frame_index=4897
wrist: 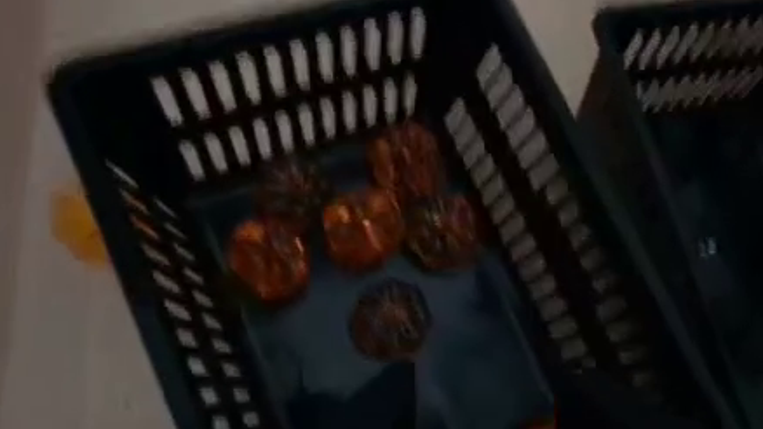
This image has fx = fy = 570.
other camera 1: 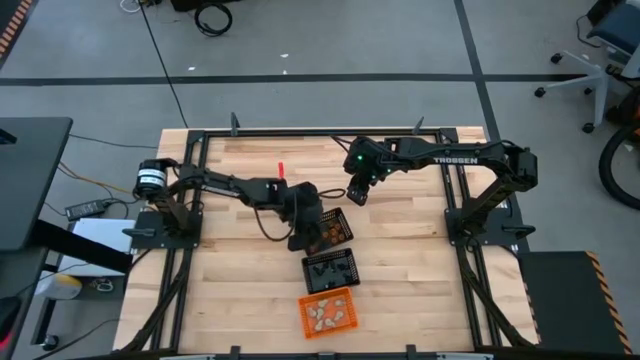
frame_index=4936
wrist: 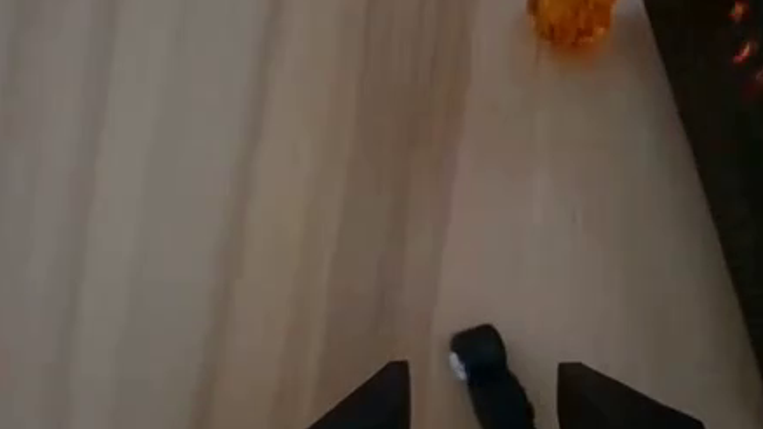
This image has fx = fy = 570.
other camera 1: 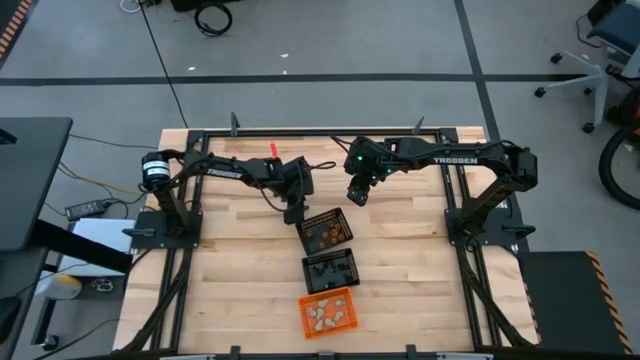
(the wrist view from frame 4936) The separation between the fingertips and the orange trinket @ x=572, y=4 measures 4 in.
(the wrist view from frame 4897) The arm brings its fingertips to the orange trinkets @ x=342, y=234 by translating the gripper 2 in left, 0 in up and 3 in forward.
